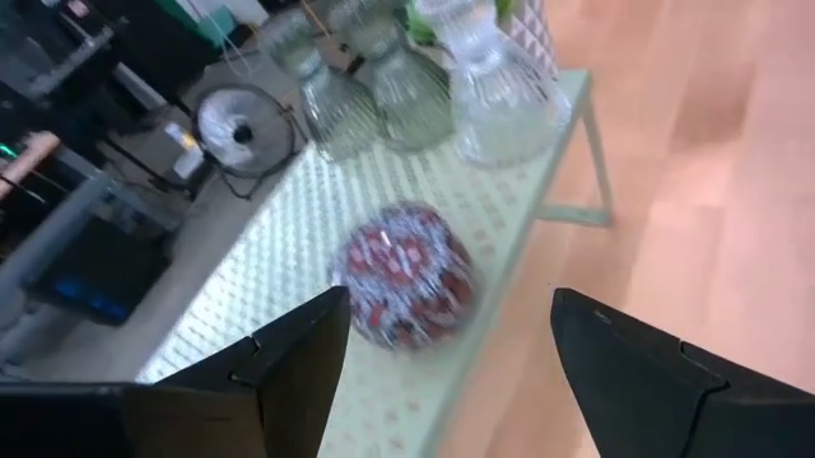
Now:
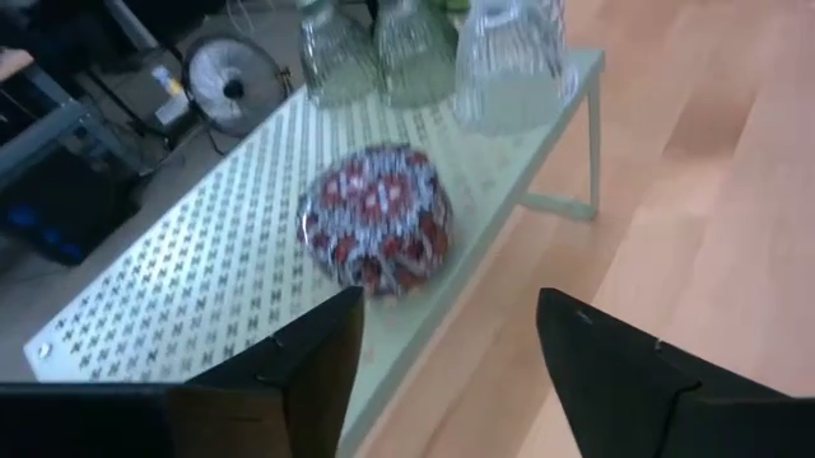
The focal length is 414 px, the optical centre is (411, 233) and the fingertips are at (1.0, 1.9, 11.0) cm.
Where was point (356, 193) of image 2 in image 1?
[379, 259]
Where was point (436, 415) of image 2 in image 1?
[485, 441]
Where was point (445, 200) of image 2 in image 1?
[461, 252]
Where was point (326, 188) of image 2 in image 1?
[351, 257]
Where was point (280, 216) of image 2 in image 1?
[312, 276]
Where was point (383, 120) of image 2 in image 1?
[392, 166]
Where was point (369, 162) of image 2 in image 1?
[386, 227]
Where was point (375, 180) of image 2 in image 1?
[394, 244]
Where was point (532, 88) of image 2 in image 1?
[526, 122]
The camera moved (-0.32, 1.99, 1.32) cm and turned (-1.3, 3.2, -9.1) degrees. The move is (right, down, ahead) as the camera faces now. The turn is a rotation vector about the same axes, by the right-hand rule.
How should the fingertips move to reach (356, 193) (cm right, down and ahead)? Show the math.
Same point in image 1: (379, 259)
Lens distortion: small
With the camera's turn undone = (379, 259) rotated by (1.3, -3.2, 9.1) degrees = (353, 242)
Parallax in y = 242 - 193 = 49 px
Pixels from centre = 242 - 233 = 9 px
Depth = (focal length · move down - pixels from centre · move ahead) / parallax = (414 · 1.99 - 9 · 1.32) / 49 = (823.86 - 11.88) / 49 = 811.98 / 49 = 16.6 cm
Right of the camera = (x - centre x) · depth / focal length = (356 - 411) · 16.6 / 414 = -2.2 cm
Down from the camera = (y - centre y) · depth / focal length = (193 - 233) · 16.6 / 414 = -1.6 cm
From the fingertips = (right, down, depth) - fingertips = (-2.2, -1.6, 16.6) - (1.0, 1.9, 11.0) = (-3.2, -3.5, 5.6) cm
Between the fingers? no
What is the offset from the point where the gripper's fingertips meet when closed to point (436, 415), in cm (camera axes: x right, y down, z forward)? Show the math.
Same point in image 1: (485, 441)
Lens distortion: small, but the shift is too small to rely on once the turn is undone
Depth ≈ 28.0 cm
Right of the camera = (x - centre x) · depth / focal length = (436 - 411) · 28.0 / 414 = 1.7 cm
Down from the camera = (y - centre y) · depth / focal length = (415 - 233) · 28.0 / 414 = 12.3 cm
From the fingertips = (right, down, depth) - fingertips = (1.7, 12.3, 28.0) - (1.0, 1.9, 11.0) = (0.7, 10.4, 17.0) cm
Between the fingers? no
